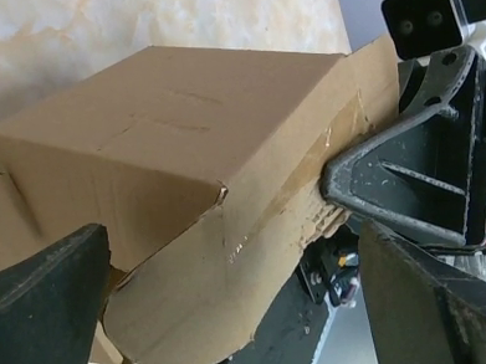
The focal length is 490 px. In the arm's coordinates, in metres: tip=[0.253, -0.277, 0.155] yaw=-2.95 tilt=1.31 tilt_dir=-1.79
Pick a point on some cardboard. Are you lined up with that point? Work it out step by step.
Cardboard: pixel (194, 150)
Going straight down, the gripper lands at: (230, 233)
Offset right in the image ≈ -0.011 m
Offset up in the image ≈ 0.024 m
Image right, in the arm's axes = (cos(yaw), sin(yaw)) = (cos(-2.95), sin(-2.95)) = (-0.982, -0.190)
Image up, in the arm's axes = (-sin(yaw), cos(yaw)) = (0.190, -0.982)
Move = offset right · image right + offset up · image up = -0.011 · (-0.982, -0.190) + 0.024 · (0.190, -0.982) = (0.015, -0.021) m
Goal = tip + move = (0.253, -0.277) + (0.015, -0.021) = (0.268, -0.298) m
Length of the move = √(0.015² + (-0.021)²) = 0.026 m
Lined up (within 0.02 m)? 0.026 ≥ 0.02, so no
